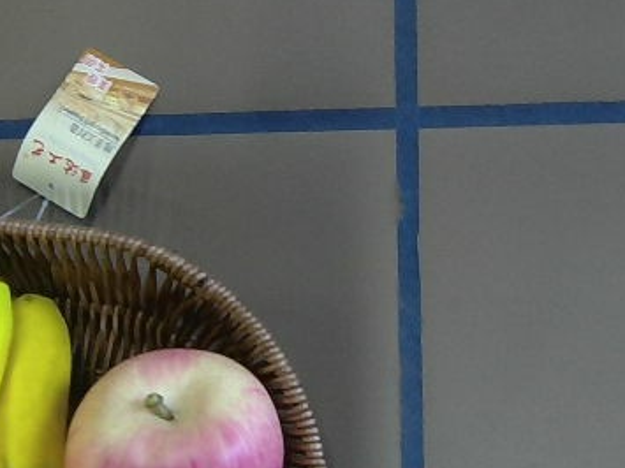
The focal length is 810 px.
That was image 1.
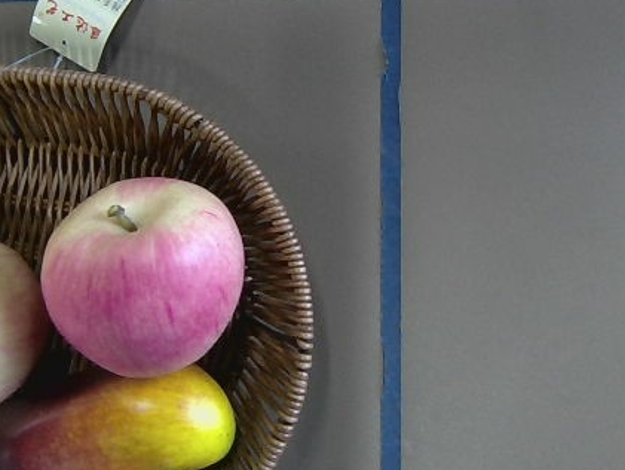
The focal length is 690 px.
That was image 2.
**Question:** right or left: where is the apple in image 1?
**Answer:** left

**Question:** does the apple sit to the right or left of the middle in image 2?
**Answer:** left

